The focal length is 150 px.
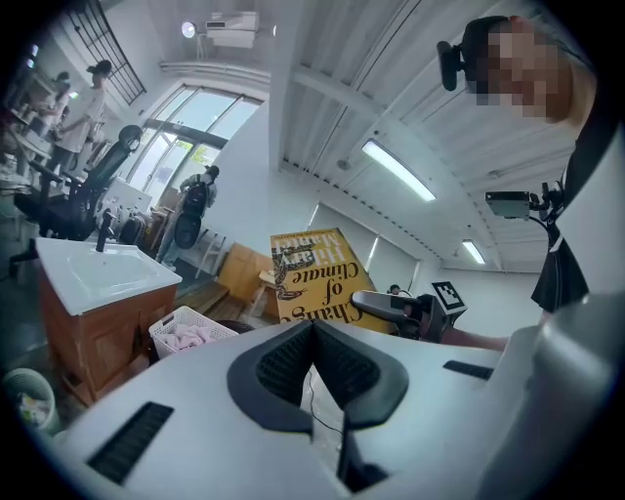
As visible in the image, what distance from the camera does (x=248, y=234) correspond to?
2.766 meters

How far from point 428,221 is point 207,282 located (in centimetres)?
453.6

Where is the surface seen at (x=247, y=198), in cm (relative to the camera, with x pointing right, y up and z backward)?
(-130.3, 97.0, -278.8)

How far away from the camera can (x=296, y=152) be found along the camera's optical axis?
8.456 feet

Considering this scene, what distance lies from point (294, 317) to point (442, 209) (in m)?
3.298

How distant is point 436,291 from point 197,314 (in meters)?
0.974

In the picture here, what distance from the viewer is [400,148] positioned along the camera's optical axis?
1.616 metres

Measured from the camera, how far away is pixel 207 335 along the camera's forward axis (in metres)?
0.586

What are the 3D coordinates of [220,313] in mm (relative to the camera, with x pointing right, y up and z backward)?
(-1230, -909, -1702)

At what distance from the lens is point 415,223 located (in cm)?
312.1

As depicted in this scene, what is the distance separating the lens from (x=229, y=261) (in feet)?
8.397

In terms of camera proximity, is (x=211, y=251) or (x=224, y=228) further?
(x=224, y=228)

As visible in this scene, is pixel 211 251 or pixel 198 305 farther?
pixel 211 251

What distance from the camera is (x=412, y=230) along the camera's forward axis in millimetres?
3530

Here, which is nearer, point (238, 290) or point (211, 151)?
point (238, 290)

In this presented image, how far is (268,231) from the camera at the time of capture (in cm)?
288.6

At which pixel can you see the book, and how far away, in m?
(315,286), 0.239 m

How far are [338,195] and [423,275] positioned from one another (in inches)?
143.73
